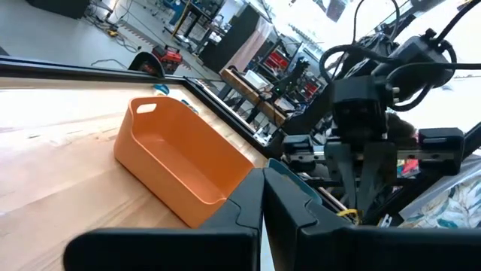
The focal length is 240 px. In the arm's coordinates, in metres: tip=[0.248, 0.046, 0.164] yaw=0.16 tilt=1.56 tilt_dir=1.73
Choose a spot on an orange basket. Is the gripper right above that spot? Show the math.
Orange basket: at (189, 165)
Spot straight below the gripper: below the image
Gap right in the image ≈ 0.002 m
Gap up in the image ≈ 0.290 m
Image right, in the arm's axes = (cos(yaw), sin(yaw)) = (cos(0.16), sin(0.16)) = (0.987, 0.159)
Image up, in the arm's axes = (-sin(yaw), cos(yaw)) = (-0.159, 0.987)
Move = gap right · image right + gap up · image up = 0.002 · (0.987, 0.159) + 0.290 · (-0.159, 0.987) = (-0.044, 0.287) m
Goal = tip + move = (0.248, 0.046) + (-0.044, 0.287) = (0.204, 0.333) m
Distance to move = √((-0.044)² + 0.287²) = 0.290 m
Lined up (within 0.02 m)? 0.290 ≥ 0.02, so no
